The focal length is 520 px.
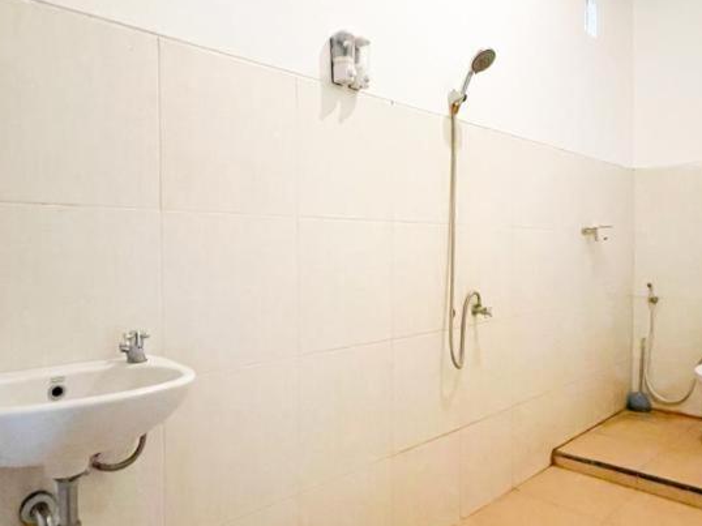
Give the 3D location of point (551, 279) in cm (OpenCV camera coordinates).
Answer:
(103, 9, 265)

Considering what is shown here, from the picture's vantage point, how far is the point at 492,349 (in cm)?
229

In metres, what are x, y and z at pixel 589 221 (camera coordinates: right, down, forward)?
(1.37, -0.24, 2.96)

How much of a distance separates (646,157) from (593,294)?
1110 mm

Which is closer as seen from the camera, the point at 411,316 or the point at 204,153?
the point at 204,153

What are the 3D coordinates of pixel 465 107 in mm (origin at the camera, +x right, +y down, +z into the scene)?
(479, -649, 2165)

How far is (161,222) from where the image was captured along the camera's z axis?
1.31 meters

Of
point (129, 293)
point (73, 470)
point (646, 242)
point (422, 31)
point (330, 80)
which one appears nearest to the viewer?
point (73, 470)

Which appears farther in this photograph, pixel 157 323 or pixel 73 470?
pixel 157 323

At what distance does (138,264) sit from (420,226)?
1.05 meters

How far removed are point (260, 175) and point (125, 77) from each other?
0.41 metres

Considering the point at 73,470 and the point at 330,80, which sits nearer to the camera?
the point at 73,470

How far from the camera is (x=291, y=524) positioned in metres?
1.58

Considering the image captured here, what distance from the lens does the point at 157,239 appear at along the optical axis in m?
1.31

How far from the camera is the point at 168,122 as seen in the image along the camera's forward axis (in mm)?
1319

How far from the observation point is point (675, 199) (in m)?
3.27

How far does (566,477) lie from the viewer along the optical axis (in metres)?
2.56

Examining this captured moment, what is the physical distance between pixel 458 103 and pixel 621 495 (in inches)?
75.4

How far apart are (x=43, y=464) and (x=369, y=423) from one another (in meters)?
1.04

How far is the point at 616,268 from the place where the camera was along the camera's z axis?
3226 mm

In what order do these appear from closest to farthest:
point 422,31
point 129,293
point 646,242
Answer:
point 129,293 → point 422,31 → point 646,242

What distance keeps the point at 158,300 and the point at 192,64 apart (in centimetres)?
61

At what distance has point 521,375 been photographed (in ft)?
8.04
